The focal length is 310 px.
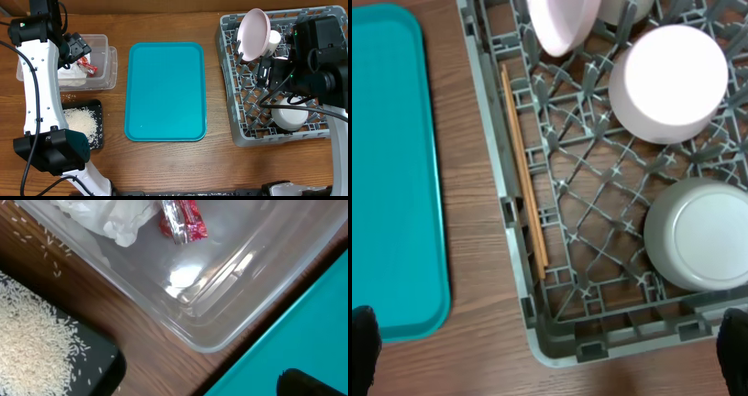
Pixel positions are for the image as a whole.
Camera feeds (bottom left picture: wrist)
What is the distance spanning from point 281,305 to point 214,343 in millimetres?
138

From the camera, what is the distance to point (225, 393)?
0.352 m

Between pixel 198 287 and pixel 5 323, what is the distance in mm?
204

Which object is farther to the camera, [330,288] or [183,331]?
[330,288]

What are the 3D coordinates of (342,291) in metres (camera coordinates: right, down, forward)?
(0.173, -0.008, 0.347)

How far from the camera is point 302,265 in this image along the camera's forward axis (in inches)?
8.90

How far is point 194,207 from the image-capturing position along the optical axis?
27.6 cm

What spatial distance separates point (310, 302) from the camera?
345 millimetres

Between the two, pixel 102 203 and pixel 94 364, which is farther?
pixel 94 364

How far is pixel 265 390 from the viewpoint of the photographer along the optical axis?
357 millimetres

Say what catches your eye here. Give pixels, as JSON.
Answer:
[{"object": "clear tub", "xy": [273, 223]}]

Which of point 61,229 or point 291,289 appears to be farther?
point 291,289

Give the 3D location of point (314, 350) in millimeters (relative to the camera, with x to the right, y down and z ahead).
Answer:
(146, 54, 355)

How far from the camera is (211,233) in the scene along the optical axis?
31.7cm

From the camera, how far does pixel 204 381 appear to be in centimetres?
34.9

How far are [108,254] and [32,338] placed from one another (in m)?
0.118

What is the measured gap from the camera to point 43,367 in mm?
319

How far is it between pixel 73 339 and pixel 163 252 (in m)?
0.130
